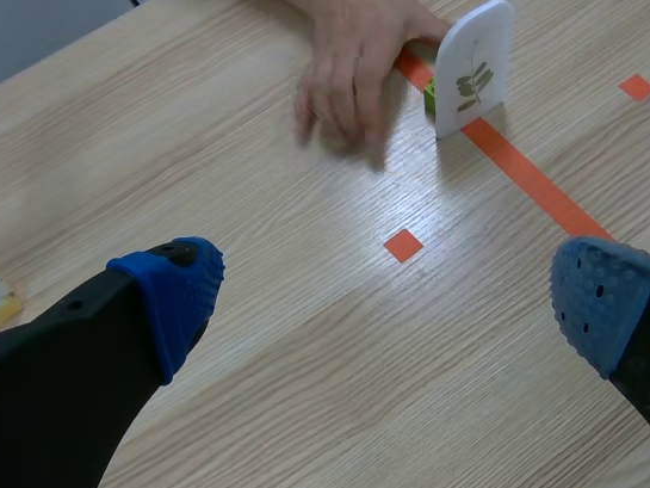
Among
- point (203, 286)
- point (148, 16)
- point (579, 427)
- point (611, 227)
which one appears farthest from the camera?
point (148, 16)

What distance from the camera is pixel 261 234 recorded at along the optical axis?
1.157 feet

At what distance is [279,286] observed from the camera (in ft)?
1.089

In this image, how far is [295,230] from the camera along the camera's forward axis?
348mm

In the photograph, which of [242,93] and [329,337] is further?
[242,93]

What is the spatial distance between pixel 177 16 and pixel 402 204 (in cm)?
32.7

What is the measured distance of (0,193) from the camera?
43.1cm

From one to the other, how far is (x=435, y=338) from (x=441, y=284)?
0.036m

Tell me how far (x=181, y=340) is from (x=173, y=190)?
1.009 feet

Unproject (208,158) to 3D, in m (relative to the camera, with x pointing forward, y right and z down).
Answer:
(0.395, -0.097, -0.072)

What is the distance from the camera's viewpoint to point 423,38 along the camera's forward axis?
375 millimetres

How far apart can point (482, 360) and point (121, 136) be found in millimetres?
357

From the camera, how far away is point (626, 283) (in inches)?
3.29

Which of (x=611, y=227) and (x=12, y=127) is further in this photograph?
(x=12, y=127)

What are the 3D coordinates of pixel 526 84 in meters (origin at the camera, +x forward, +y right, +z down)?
(0.356, 0.158, -0.126)

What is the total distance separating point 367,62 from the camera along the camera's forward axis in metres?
0.344

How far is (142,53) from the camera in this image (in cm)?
47.0

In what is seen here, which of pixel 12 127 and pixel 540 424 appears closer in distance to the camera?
pixel 540 424

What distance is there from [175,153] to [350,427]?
0.266 m

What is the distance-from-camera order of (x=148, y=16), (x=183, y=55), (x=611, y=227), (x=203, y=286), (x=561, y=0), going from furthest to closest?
(x=148, y=16) → (x=183, y=55) → (x=561, y=0) → (x=611, y=227) → (x=203, y=286)

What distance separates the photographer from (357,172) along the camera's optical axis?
35.7 centimetres

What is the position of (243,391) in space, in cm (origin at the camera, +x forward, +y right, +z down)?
(30.7, -5.2, 9.6)

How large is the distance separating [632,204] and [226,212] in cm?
29.0
